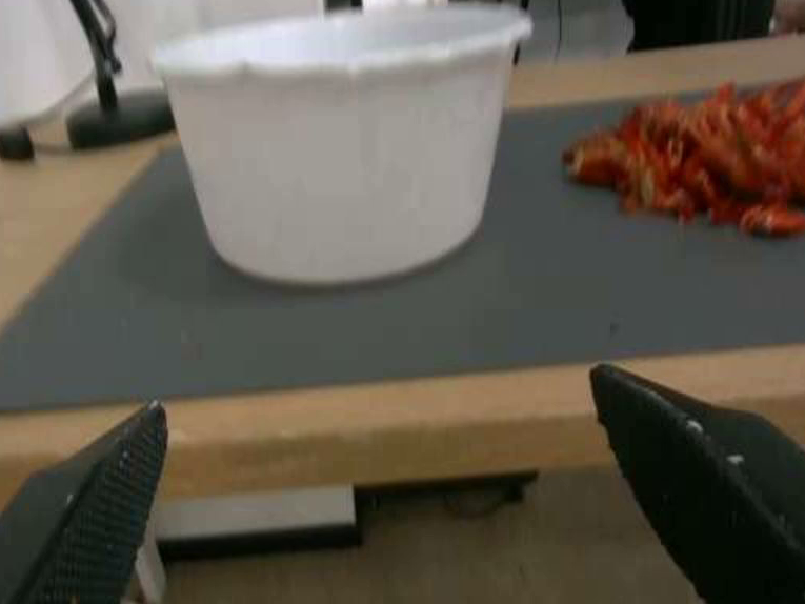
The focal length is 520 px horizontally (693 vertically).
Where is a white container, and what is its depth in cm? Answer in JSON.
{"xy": [341, 132], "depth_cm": 26.2}
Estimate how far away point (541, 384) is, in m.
0.224
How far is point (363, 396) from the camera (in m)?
0.231
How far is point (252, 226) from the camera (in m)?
0.302
